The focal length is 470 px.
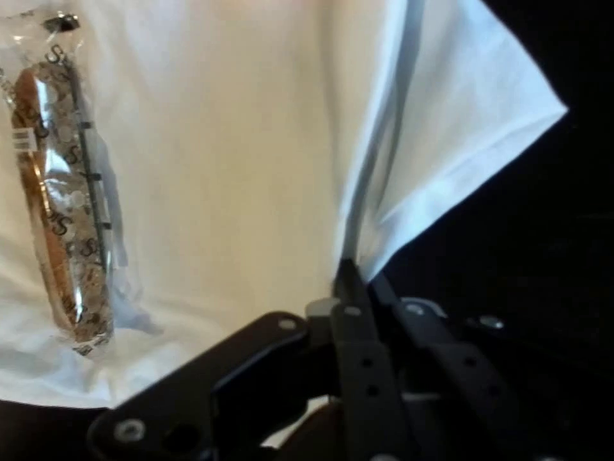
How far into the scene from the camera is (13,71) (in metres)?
0.20

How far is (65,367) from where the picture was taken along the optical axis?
9.56 inches

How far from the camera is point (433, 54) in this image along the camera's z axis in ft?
0.51

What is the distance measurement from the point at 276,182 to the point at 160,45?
7.1 centimetres

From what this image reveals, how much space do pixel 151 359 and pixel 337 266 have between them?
0.13 meters

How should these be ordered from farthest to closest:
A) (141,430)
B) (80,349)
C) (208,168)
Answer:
(80,349)
(208,168)
(141,430)

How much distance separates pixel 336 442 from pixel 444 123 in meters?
0.11

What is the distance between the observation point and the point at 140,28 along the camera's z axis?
180 millimetres

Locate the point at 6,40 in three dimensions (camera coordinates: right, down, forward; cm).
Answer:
(-13.3, -8.5, 20.0)

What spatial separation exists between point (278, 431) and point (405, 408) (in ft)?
0.14

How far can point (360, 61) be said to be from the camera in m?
0.16

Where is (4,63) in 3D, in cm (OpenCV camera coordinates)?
(-13.5, -7.5, 20.2)

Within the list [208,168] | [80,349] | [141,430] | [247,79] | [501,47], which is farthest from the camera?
[80,349]

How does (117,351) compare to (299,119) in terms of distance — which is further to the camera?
(117,351)

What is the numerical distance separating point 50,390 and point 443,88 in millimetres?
244

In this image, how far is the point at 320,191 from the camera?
189 millimetres

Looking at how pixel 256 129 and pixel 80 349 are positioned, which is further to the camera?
pixel 80 349

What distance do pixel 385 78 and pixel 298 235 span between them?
0.07 metres

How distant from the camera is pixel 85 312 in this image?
0.22 m

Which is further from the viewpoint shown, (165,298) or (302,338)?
(165,298)

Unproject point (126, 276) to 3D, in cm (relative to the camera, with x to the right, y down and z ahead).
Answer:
(-9.2, 2.3, 23.2)

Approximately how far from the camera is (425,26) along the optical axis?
15.4 cm

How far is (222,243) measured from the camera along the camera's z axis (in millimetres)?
217
